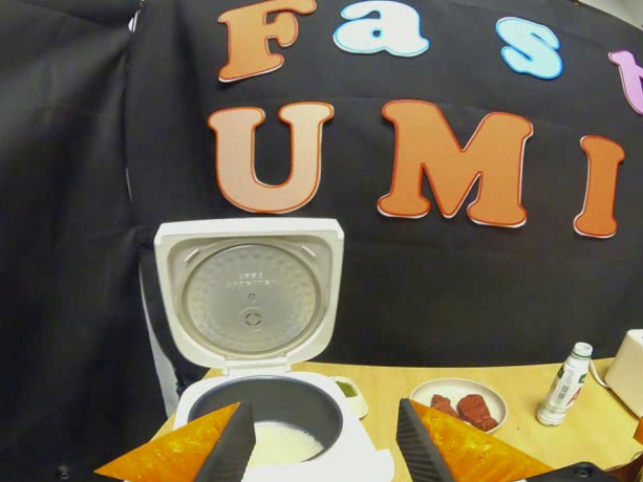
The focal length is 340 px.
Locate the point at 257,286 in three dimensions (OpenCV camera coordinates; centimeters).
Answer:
(-8.5, 6.7, 43.2)

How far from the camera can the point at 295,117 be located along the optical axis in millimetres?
769

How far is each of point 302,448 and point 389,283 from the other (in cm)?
48.7

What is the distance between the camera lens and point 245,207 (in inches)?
34.14

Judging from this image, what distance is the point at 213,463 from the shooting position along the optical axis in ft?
0.275

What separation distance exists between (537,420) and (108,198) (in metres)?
1.221

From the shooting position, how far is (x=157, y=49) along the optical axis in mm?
802

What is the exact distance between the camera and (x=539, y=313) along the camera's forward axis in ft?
2.250

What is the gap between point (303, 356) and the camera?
0.488 m

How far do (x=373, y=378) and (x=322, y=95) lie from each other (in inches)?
30.01

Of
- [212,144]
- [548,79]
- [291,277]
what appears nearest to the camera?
[291,277]

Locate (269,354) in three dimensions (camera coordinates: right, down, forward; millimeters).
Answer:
(-81, 196, 479)

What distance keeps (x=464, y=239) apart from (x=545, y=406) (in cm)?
45.2

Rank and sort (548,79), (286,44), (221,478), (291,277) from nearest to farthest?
1. (221,478)
2. (291,277)
3. (548,79)
4. (286,44)

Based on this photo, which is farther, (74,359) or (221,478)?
(74,359)

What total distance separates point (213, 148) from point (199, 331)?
0.643 metres

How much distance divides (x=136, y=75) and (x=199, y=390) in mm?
1015

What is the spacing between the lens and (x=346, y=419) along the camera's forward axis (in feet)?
1.164

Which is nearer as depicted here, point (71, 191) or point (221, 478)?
point (221, 478)

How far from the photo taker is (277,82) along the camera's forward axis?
767 mm

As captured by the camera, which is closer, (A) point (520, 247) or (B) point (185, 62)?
(A) point (520, 247)

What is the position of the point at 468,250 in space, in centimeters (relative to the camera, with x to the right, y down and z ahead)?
(33.9, 2.0, 72.3)

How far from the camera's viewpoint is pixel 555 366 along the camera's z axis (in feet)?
2.182
